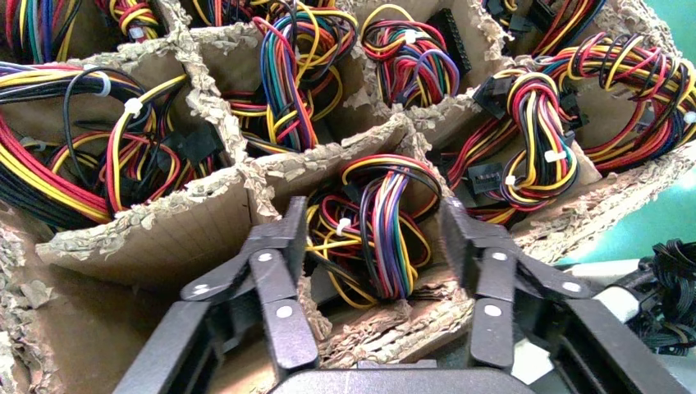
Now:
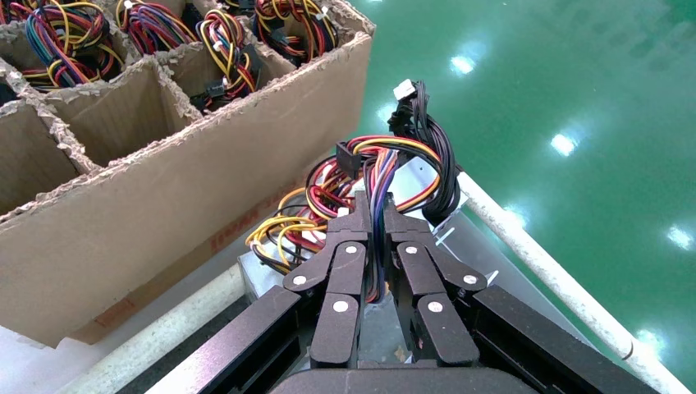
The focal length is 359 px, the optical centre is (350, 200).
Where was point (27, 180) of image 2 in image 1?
[199, 242]
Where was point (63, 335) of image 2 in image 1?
out of view
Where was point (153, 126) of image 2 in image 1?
hidden
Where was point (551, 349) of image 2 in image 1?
on the gripper
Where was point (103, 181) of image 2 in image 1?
hidden
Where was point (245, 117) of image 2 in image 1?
hidden
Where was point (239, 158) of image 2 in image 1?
hidden
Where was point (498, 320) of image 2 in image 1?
on the gripper
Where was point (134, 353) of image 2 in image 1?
out of view
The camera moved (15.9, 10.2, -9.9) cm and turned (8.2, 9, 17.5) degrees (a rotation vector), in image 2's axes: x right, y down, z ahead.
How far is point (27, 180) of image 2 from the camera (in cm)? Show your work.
Match in image 1: (199, 242)
Lens distortion: small
Corrected for the turn = (199, 242) rotated by (-8.2, -9, -17.5) degrees = (152, 359)
Disparity in y = 359 - 180 = 179 px
Pixels from centre = 359 - 200 = 159 px
Depth = (focal length * move down - pixels from centre * move ahead) / disparity = (359 * 10.2 - 159 * (-9.9)) / 179 = (3661.8 - (-1574.1)) / 179 = 5235.9 / 179 = 29.3 cm
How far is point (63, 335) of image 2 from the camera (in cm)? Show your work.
Match in image 1: out of view, so can't triangulate
Depth by eye ~ 27.9 cm
